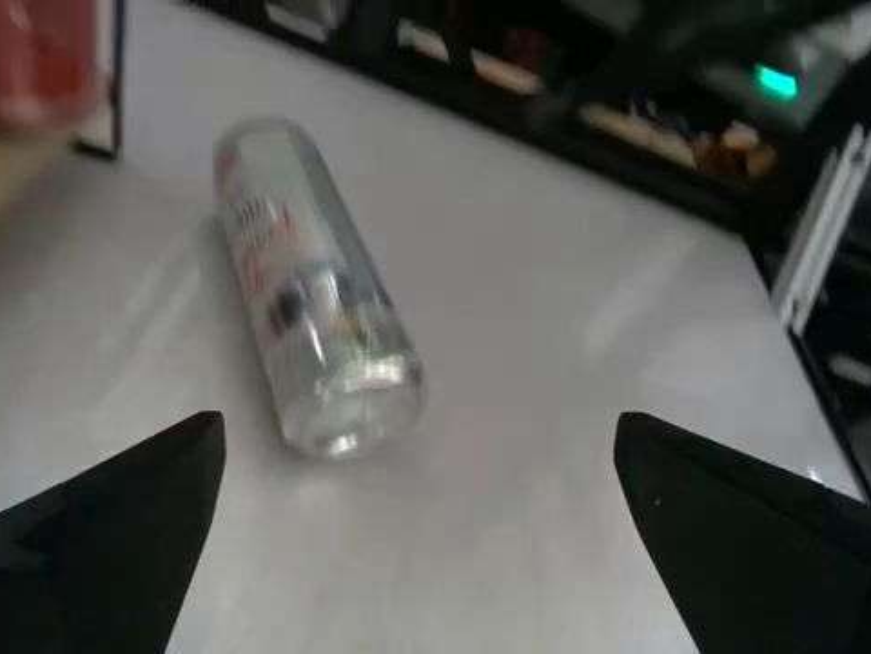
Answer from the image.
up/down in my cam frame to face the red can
up
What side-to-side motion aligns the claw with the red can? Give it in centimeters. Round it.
13 centimeters left
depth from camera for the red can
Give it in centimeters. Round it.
around 20 centimeters
